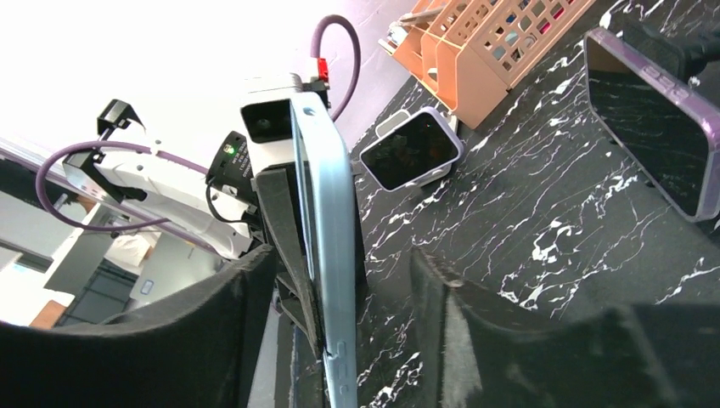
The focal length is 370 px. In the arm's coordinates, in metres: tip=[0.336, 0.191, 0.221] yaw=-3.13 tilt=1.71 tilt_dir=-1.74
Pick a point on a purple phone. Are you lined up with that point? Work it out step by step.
Purple phone: at (660, 121)
Spot straight below the gripper: (596, 401)
Gap right in the picture ≈ 0.133 m
Gap up in the picture ≈ 0.090 m
Picture right, in the arm's axes = (cos(yaw), sin(yaw)) = (cos(-3.13), sin(-3.13)) = (-1.000, -0.012)
Picture up, in the arm's axes = (-sin(yaw), cos(yaw)) = (0.012, -1.000)
Move = gap right × picture right + gap up × picture up = 0.133 × (-1.000, -0.012) + 0.090 × (0.012, -1.000) = (-0.132, -0.092) m
Goal = tip + move = (0.336, 0.191) + (-0.132, -0.092) = (0.204, 0.099) m
Distance to move = √((-0.132)² + (-0.092)²) = 0.161 m
Lined up (within 0.02 m)? 0.161 ≥ 0.02, so no
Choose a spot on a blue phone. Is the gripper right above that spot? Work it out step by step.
Blue phone: at (326, 186)
Spot straight below the gripper: (596, 401)
Gap right in the picture ≈ 0.032 m, ignoring height (the point only appears left of the landing spot because of the viewpoint)
Gap up in the picture ≈ -0.019 m, ignoring height (the point only appears above the landing spot because of the viewpoint)
Picture right, in the arm's axes = (cos(yaw), sin(yaw)) = (cos(-3.13), sin(-3.13)) = (-1.000, -0.012)
Picture up, in the arm's axes = (-sin(yaw), cos(yaw)) = (0.012, -1.000)
Move = gap right × picture right + gap up × picture up = 0.032 × (-1.000, -0.012) + (-0.019) × (0.012, -1.000) = (-0.032, 0.019) m
Goal = tip + move = (0.336, 0.191) + (-0.032, 0.019) = (0.304, 0.210) m
Distance to move = √((-0.032)² + 0.019²) = 0.037 m
Lined up (within 0.02 m)? 0.037 ≥ 0.02, so no
